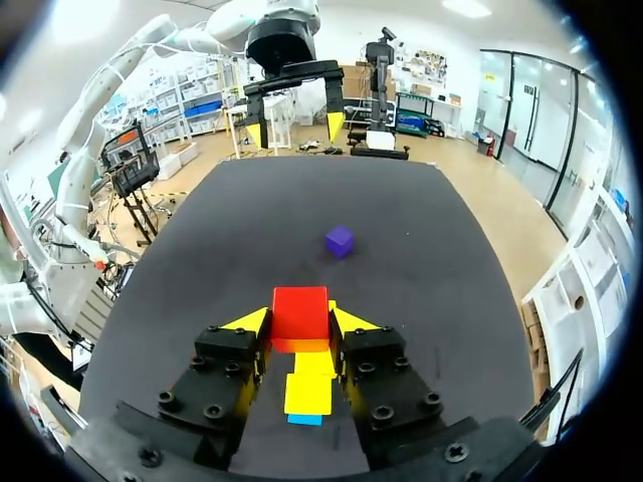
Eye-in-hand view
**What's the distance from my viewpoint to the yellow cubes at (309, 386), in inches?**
about 4.5 in

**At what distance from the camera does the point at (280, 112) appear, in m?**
about 2.493 m

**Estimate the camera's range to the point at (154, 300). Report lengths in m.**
about 0.257 m

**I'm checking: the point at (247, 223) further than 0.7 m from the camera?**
no

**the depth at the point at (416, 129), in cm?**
about 317.1 cm

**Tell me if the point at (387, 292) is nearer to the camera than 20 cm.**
no

